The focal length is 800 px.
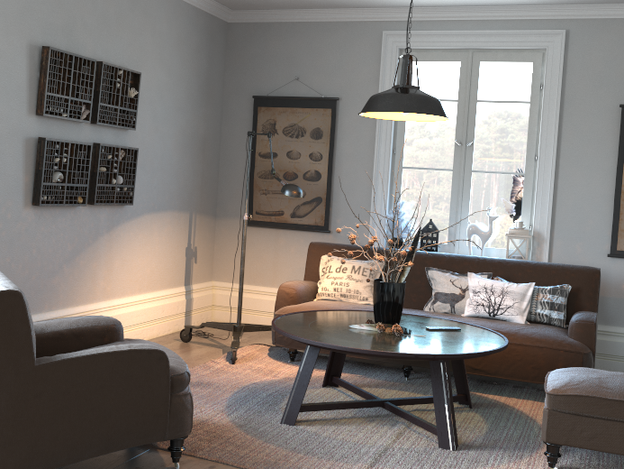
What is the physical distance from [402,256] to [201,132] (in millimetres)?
2967

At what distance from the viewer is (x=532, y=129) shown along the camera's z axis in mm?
6203

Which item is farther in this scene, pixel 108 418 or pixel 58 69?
pixel 58 69

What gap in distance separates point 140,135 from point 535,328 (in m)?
3.10

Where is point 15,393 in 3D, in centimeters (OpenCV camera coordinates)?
(-112, 60, 303)

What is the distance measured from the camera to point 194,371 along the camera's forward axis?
5068 mm

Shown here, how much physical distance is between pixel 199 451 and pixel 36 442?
83 centimetres

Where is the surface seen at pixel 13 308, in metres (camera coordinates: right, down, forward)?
(-1.12, 0.28, 3.01)

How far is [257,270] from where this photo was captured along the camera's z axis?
701cm

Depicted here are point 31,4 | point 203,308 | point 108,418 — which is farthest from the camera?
point 203,308

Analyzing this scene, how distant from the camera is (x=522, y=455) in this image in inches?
154

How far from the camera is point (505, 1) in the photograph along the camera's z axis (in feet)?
19.7

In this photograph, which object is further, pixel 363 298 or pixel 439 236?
pixel 439 236

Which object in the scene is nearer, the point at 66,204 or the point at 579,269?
the point at 66,204

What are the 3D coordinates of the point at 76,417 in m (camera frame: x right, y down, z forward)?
(-0.93, 0.71, 3.14)

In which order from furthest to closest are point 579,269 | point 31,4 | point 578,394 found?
point 579,269 → point 31,4 → point 578,394

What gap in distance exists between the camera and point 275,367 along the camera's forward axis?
540cm

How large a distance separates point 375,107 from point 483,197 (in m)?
2.40

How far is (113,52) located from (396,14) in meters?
2.35

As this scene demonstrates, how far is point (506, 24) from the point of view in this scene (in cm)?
621

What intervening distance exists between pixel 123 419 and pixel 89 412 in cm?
14

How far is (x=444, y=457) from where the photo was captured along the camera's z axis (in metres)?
3.80

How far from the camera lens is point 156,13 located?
19.5 feet
